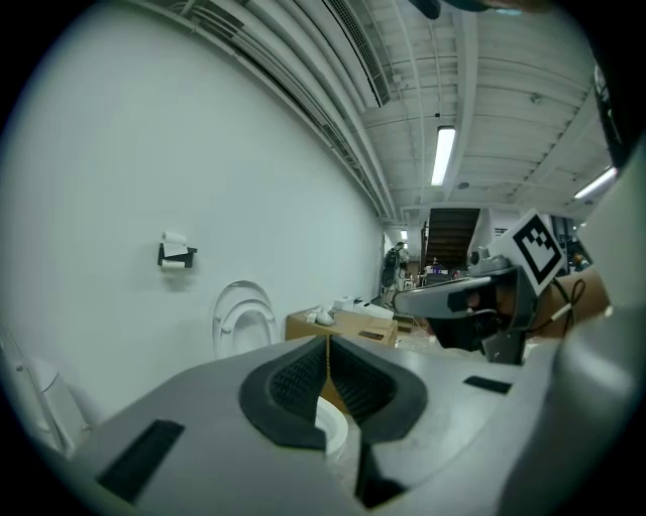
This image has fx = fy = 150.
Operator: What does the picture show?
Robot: A wide-angle wrist view of a robot gripper in a large indoor space, with a toilet paper holder on the wall and a cardboard box ahead.
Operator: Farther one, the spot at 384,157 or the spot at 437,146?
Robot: spot at 384,157
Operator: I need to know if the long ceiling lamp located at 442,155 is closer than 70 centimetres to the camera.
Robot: no
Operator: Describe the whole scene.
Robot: A grey gripper with black fingertips fills the foreground, facing a plain wall with a toilet paper holder and white toilet seats near it. A cardboard box with white items on top sits beyond the gripper, and part of a robot with a black-and-white square tag is on the right. The room stretches back under a white ceiling with pipes and bright lights.
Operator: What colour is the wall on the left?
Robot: White
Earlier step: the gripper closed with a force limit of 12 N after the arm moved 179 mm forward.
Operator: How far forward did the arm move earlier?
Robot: The arm moved 179 mm forward.
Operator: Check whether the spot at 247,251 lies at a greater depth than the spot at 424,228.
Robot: no
